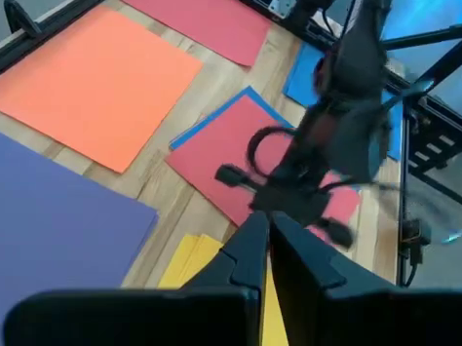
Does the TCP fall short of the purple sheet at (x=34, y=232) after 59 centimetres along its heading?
Nope.

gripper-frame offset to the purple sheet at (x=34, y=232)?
The gripper should go 26.2 centimetres to the left, 14.1 centimetres down and 23.6 centimetres forward.

